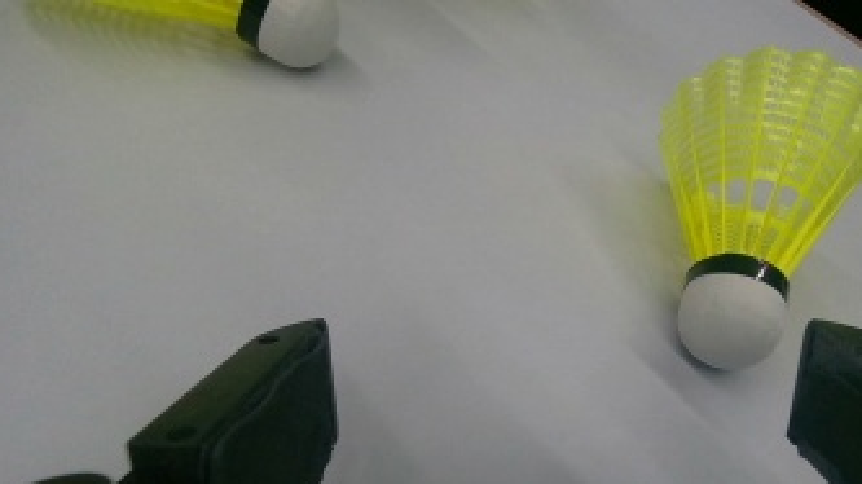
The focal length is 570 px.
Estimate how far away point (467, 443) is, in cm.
11.8
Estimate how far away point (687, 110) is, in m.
0.16
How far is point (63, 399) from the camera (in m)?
0.10
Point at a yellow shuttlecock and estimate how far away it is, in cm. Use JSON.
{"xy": [775, 130], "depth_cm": 14.6}
